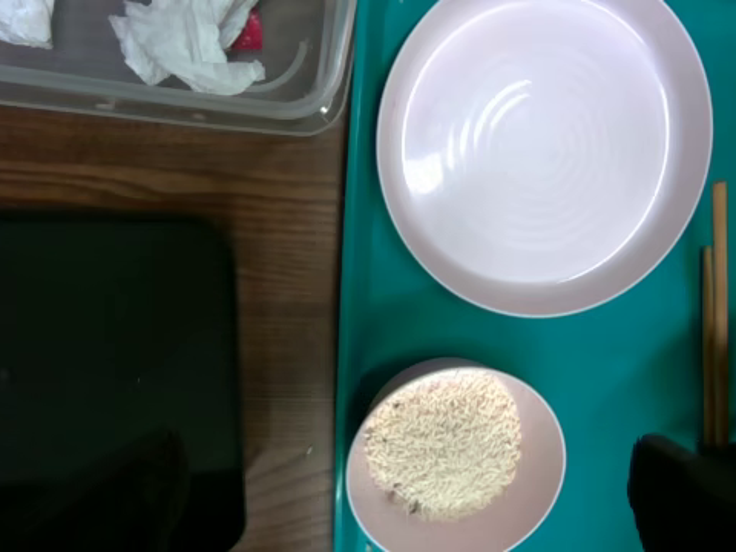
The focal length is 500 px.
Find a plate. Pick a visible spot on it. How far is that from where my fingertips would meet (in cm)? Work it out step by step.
Where the fingertips would meet: pixel (406, 453), depth ≈ 9.5 cm
Plate: pixel (546, 146), depth ≈ 27.9 cm
Ahead = object depth - fingertip depth = 27.9 - 9.5 = 18.4 cm
Right of the fingertips ≈ 7.7 cm
Down from the fingertips ≈ -10.7 cm
Straight-line distance = √(ahead² + right² + down²) = √(18.4² + 7.7² + (-10.7)²) = 22.6 cm
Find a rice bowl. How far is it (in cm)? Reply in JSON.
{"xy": [448, 451], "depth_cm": 29.1}
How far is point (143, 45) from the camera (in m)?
0.194
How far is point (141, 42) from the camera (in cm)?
19.4
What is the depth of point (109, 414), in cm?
27.6
